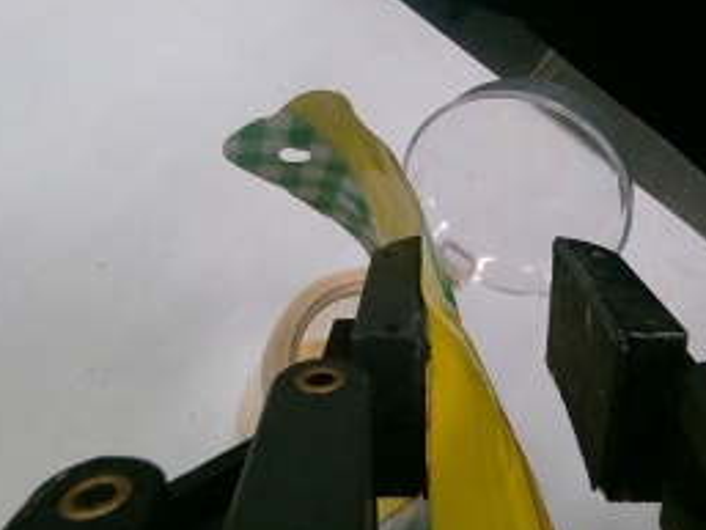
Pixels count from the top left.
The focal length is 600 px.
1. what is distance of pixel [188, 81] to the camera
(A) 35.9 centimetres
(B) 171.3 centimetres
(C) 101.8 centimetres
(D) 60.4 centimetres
A
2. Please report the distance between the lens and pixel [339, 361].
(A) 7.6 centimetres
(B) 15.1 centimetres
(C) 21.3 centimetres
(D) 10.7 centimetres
A
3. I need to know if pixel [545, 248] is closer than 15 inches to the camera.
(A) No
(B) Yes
B
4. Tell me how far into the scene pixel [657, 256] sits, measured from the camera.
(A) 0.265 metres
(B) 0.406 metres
B
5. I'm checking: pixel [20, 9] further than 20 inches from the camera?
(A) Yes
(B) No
B
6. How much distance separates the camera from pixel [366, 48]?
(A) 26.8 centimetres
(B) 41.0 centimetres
B
